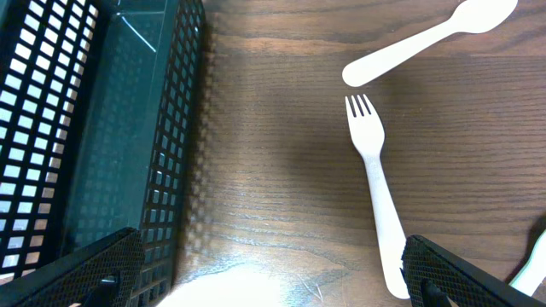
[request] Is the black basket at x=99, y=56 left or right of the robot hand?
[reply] Left
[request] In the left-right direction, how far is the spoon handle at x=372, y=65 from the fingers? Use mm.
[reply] 87 millimeters right
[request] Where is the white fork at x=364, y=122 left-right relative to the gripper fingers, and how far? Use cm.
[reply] 7.5 centimeters right
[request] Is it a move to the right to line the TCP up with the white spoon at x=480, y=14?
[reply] Yep
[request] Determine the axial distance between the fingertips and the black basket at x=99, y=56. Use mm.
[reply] 206 millimeters
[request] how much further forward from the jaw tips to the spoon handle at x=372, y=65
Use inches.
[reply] 7.0 inches
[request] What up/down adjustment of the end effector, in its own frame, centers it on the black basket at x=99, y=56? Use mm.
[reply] 45 millimeters up
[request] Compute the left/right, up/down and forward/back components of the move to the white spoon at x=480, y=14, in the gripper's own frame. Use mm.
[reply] 180 millimeters right / 82 millimeters up / 195 millimeters forward
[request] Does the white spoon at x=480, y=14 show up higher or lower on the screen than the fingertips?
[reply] Higher
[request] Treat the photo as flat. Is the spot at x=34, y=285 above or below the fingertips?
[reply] Below
